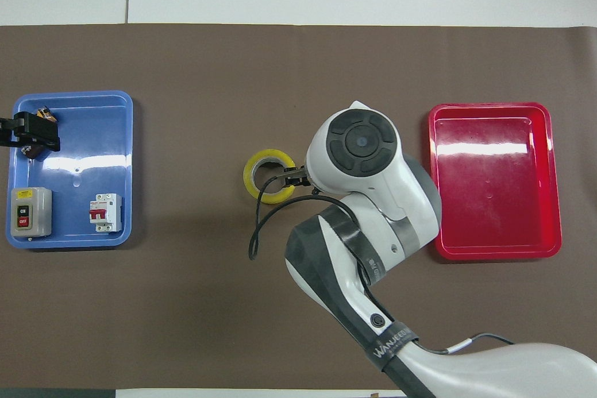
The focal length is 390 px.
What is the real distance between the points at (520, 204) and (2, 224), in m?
1.11
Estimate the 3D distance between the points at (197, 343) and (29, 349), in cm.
34.6
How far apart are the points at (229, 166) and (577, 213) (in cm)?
76.0
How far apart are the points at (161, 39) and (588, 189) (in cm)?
99.7
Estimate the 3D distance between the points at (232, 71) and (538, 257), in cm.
76.6
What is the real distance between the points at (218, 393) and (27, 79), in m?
0.80
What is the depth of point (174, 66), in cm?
88.7
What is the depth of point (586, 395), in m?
0.29
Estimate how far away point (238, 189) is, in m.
0.85
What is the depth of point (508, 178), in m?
0.85
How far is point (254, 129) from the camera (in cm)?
87.6
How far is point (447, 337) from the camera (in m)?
0.82
